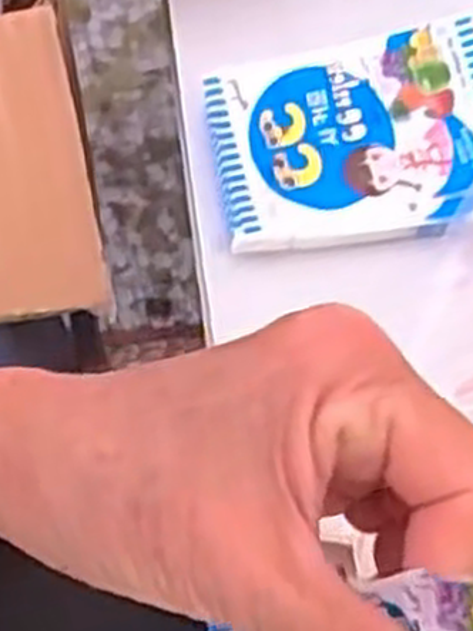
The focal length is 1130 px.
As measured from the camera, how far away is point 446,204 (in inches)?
16.44

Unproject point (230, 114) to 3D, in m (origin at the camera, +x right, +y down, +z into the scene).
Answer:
(-0.003, -0.075, 0.423)

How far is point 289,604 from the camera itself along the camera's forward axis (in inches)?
8.76

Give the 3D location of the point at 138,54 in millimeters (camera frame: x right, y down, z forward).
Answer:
(-102, -272, 1179)

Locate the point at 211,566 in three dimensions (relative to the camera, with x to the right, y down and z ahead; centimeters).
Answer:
(-0.5, 5.0, 22.5)

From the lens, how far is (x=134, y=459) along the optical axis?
0.228 meters

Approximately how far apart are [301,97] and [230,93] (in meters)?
0.027

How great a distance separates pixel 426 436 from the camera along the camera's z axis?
226 millimetres

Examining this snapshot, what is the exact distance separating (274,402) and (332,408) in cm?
1.2

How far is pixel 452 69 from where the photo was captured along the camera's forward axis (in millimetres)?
430

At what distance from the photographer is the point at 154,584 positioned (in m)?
0.229

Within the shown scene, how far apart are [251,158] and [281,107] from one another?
0.077 feet

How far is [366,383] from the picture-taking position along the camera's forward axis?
0.749 feet

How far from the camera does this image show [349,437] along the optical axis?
8.95 inches

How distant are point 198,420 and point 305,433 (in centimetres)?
2.2

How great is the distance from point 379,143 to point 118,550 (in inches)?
9.46

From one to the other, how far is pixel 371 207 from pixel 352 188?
0.010 meters

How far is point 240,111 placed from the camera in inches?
16.64
